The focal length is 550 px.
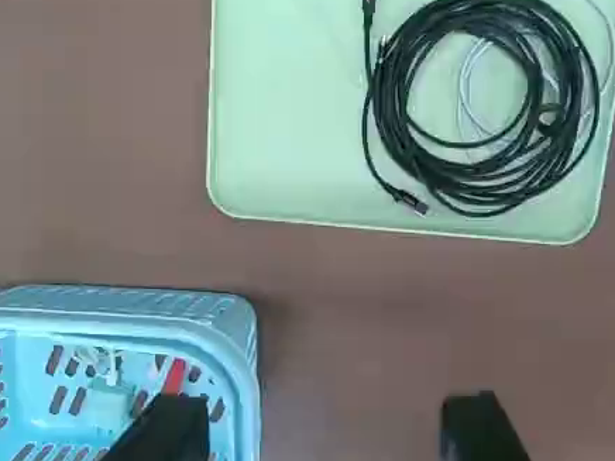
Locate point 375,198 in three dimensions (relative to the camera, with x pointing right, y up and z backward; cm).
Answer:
(6.8, 3.2, -53.1)

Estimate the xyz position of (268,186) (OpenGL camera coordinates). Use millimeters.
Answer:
(-37, 43, -541)

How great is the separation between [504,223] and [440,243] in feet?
0.214

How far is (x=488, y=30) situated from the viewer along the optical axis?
480 mm

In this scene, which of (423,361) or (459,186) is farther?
(423,361)

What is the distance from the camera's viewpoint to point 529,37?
48.3 cm

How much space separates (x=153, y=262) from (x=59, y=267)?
0.319 feet

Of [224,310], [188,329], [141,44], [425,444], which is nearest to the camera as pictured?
[188,329]

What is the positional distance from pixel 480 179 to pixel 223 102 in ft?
0.840

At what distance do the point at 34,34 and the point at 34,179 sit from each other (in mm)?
138

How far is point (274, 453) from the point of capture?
59.8 cm

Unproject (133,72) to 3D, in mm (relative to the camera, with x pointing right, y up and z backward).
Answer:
(-164, 150, -537)

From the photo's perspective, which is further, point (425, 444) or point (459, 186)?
point (425, 444)

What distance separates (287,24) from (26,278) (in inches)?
14.59

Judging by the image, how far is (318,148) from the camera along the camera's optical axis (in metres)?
0.529

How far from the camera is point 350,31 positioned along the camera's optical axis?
50.6cm

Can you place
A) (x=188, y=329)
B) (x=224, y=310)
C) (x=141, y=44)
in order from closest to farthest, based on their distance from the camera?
(x=188, y=329)
(x=224, y=310)
(x=141, y=44)

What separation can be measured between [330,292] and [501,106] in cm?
24.7

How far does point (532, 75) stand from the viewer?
482mm

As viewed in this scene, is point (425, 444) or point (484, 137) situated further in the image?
point (425, 444)

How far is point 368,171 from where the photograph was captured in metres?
0.528

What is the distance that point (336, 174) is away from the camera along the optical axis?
53.2 cm

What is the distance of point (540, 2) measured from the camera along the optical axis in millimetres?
468
